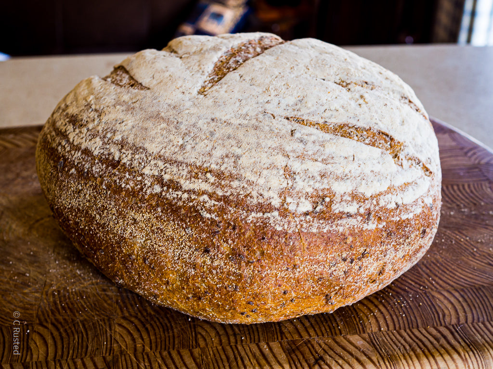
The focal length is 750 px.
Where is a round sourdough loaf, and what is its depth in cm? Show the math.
Location: (243, 175)
Edges: (36, 160), (438, 187)
Apparent span = √((438 - 36)² + (187 - 160)²) = 403 px
Physical span ≈ 24.0 cm
Depth = focal length · physical span / apparent span = 750 · 24.0 / 403 = 44.7 cm
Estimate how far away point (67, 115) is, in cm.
48.6
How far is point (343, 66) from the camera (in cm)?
49.0
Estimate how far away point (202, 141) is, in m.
0.44
